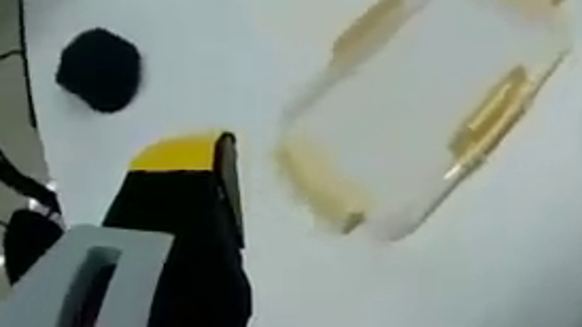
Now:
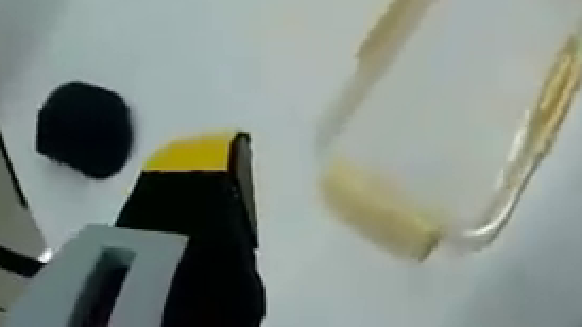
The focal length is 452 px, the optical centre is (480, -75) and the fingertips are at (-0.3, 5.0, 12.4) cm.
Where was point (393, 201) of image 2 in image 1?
[331, 180]
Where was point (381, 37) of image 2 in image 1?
[357, 35]
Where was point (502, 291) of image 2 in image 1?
[418, 276]
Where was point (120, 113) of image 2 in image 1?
[133, 60]
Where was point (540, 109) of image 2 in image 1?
[469, 127]
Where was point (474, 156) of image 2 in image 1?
[412, 156]
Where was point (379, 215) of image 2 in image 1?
[317, 189]
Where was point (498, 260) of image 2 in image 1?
[417, 249]
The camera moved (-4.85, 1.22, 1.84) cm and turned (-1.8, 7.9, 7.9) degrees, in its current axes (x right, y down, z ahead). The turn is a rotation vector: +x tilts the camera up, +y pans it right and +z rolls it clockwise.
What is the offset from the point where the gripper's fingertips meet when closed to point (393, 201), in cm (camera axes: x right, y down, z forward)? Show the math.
Match in image 1: (331, 180)
Lens distortion: too large to triangulate
Depth by eye ≈ 19.0 cm
Right of the camera ≈ -4.3 cm
Down from the camera ≈ 13.6 cm
Offset = (right, down, depth) - fingertips = (-4.3, 13.6, 19.0) - (-0.3, 5.0, 12.4) = (-4.0, 8.6, 6.6) cm
Between the fingers? no
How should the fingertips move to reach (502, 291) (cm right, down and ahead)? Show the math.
Match in image 1: (418, 276)
Lens distortion: too large to triangulate
Depth by eye ≈ 15.6 cm
Right of the camera ≈ 1.0 cm
Down from the camera ≈ 16.8 cm
Offset = (right, down, depth) - fingertips = (1.0, 16.8, 15.6) - (-0.3, 5.0, 12.4) = (1.3, 11.8, 3.2) cm
Between the fingers? no
